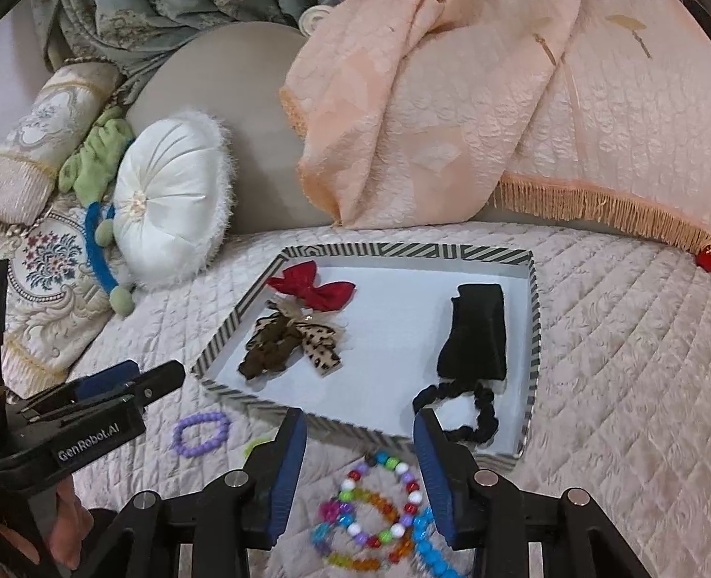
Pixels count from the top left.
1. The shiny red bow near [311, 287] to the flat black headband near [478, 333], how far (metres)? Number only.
0.210
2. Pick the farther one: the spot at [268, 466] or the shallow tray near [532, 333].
shallow tray near [532, 333]
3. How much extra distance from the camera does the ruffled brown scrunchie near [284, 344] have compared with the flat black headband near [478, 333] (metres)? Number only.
0.075
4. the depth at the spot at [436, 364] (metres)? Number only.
0.272
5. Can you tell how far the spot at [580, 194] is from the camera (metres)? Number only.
0.332
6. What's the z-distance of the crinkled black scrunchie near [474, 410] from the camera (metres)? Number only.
0.227
